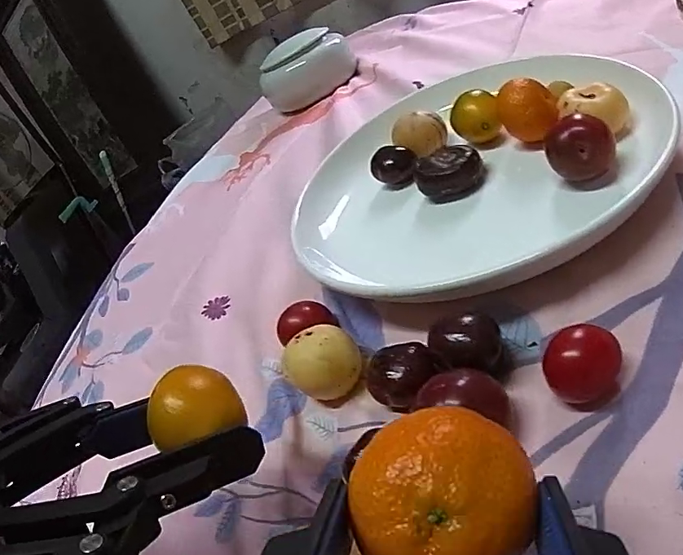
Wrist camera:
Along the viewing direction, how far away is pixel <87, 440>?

17.4 cm

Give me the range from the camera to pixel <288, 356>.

24.6 cm

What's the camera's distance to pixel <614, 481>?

14.7 cm

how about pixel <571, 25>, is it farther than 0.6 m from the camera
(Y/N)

N

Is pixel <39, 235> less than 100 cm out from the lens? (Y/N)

N

